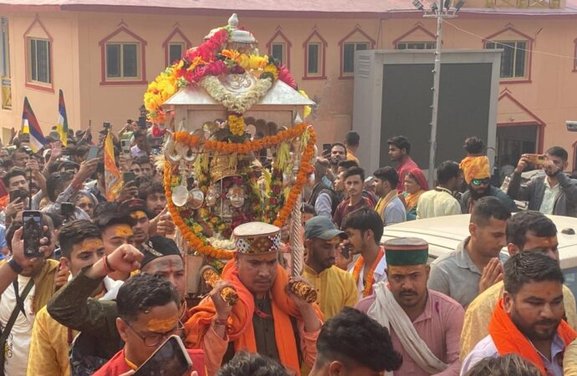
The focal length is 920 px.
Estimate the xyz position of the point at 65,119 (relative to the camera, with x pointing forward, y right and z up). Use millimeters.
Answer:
(15734, -3820, 1168)

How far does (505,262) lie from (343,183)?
5.69 meters

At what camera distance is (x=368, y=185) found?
11.7 meters

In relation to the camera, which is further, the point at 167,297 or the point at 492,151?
the point at 492,151

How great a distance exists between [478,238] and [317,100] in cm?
2048

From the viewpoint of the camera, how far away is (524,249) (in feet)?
17.3

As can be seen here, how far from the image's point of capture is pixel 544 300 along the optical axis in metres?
4.15

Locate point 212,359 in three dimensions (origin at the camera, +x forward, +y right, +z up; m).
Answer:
(5.00, -0.41, -0.94)

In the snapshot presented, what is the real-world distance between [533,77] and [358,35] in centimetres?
713

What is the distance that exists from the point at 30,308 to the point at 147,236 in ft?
5.96

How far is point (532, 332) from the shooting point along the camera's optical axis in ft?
13.6

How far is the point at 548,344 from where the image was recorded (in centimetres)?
420

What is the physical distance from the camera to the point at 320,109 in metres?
25.7

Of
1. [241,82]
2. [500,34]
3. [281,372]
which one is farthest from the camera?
[500,34]

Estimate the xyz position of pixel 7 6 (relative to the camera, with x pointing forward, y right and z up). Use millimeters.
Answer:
(24531, -7497, 4860)

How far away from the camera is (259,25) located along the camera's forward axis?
969 inches

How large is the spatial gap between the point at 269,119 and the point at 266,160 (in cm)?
204

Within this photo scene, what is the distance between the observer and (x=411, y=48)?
1071 inches

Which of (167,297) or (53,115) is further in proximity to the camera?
(53,115)

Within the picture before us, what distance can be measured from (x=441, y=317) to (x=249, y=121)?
10.9 feet

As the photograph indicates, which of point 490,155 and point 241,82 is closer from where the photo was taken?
point 241,82

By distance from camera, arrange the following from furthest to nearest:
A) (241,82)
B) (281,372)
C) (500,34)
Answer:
(500,34)
(241,82)
(281,372)

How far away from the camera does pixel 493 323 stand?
4180 millimetres
